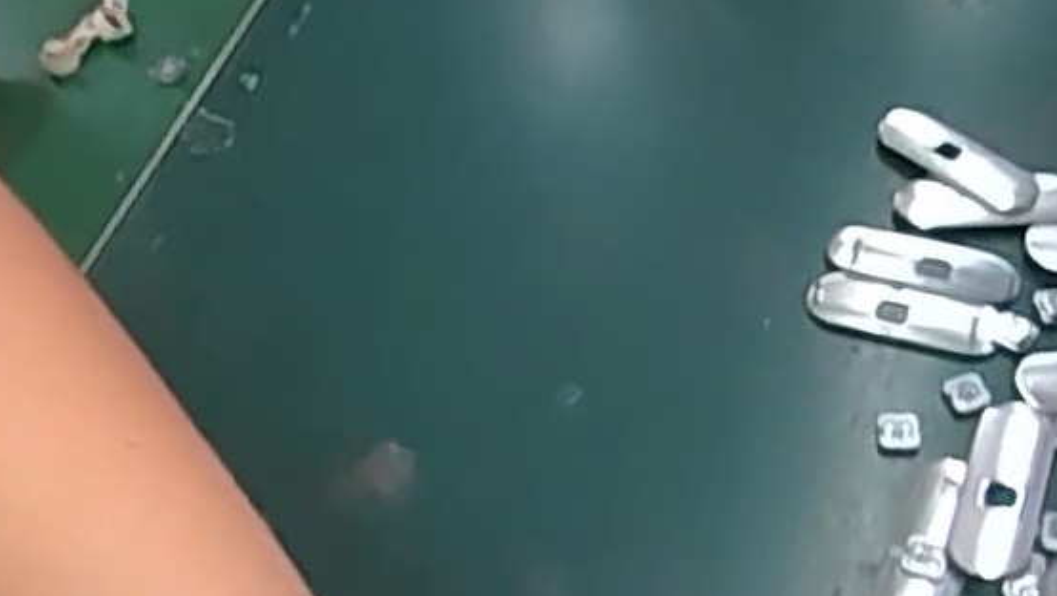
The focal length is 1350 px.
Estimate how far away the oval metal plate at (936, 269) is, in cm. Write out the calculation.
Edge pixels: (829, 241), (1020, 287)
True size ≈ 5.2 cm
Apparent size = √((1020 − 829)² + (287 − 241)²) = 196 px
Distance = focal length × true size / apparent size = 1350 × 5.2 / 196 = 35.8 cm
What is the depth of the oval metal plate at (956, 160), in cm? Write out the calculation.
Edge pixels: (881, 118), (1032, 204)
True size ≈ 4.9 cm
Apparent size = √((1032 − 881)² + (204 − 118)²) = 174 px
Distance = focal length × true size / apparent size = 1350 × 4.9 / 174 = 38.0 cm
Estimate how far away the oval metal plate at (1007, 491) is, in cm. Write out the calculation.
Edge pixels: (1023, 402), (982, 579)
True size ≈ 4.2 cm
Apparent size = √((1023 − 982)² + (579 − 402)²) = 182 px
Distance = focal length × true size / apparent size = 1350 × 4.2 / 182 = 31.2 cm
